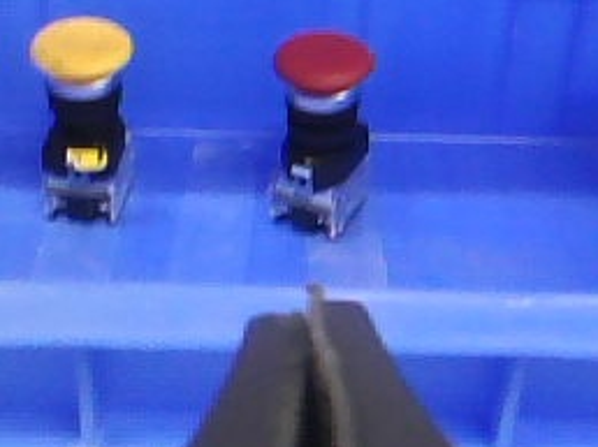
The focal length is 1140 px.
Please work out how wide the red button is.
3.7 centimetres
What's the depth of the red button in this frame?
43.3 centimetres
